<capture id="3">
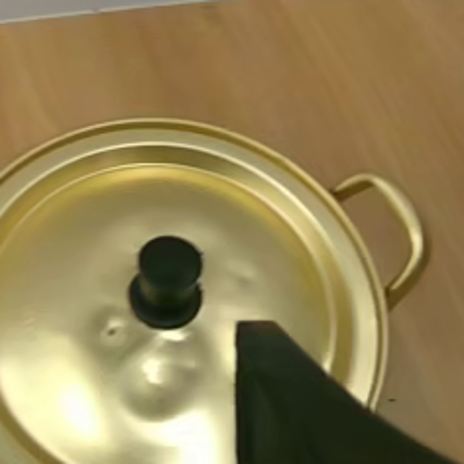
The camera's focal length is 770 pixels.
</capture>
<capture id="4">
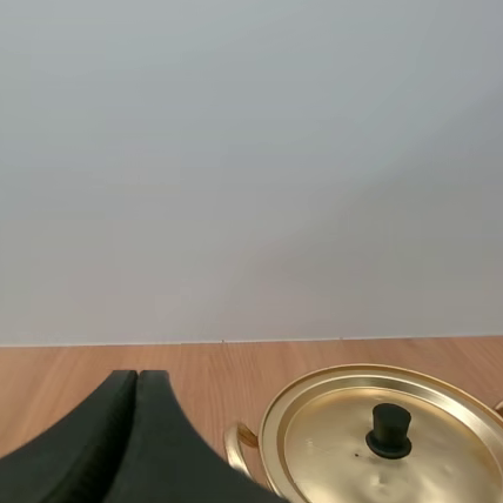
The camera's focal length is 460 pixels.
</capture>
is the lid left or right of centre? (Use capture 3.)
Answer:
Left.
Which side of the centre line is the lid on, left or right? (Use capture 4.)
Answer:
Right.
